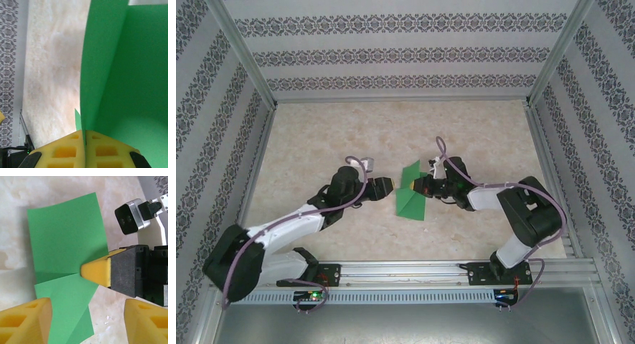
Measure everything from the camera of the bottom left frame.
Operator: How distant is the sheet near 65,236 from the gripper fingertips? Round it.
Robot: 0.12 meters
